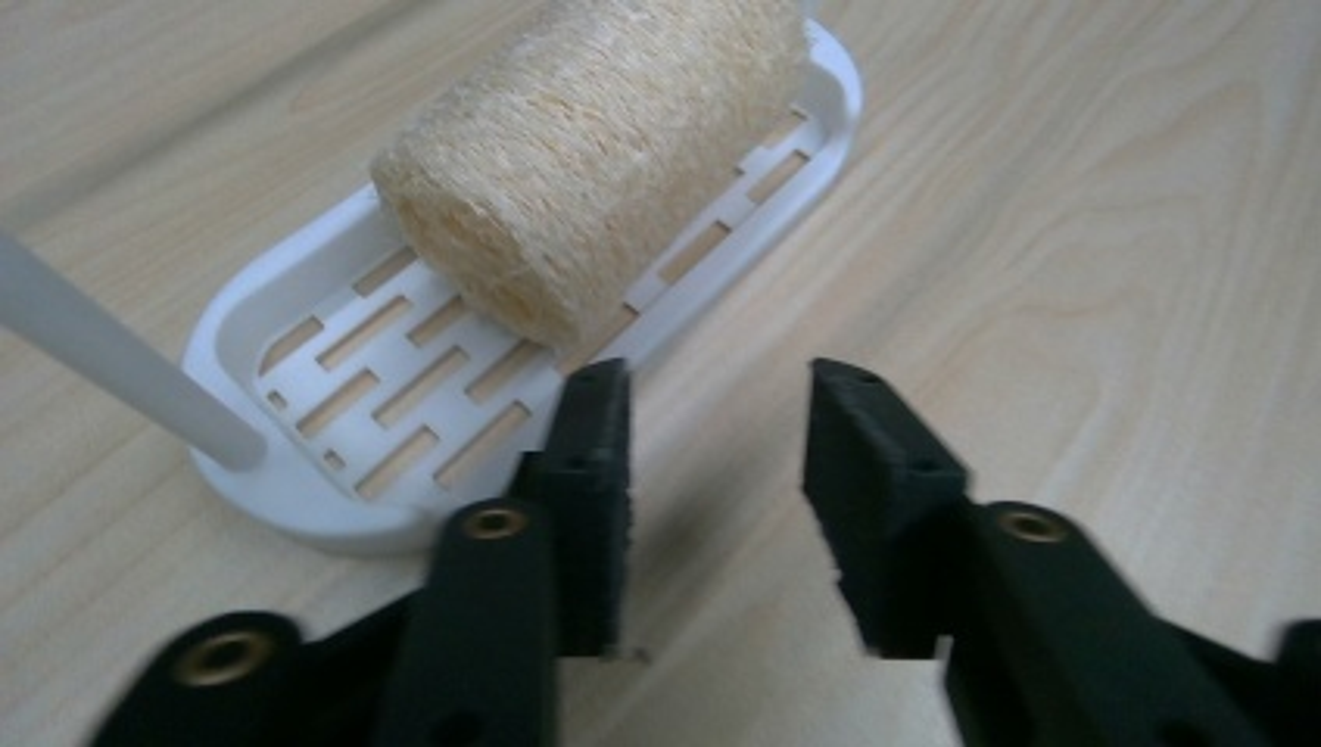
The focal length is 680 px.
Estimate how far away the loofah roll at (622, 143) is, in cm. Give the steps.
Real span ~ 4.1 cm
Endpoints: (517, 45), (697, 213)
Span in pixels = sqrt((697 - 517)**2 + (213 - 45)**2) = 246 px
Depth = focal length * real span / span in pixels = 680 * 4.1 / 246 = 11.3 cm
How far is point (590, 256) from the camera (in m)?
0.109
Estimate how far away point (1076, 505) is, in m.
0.135
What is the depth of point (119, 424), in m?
0.130
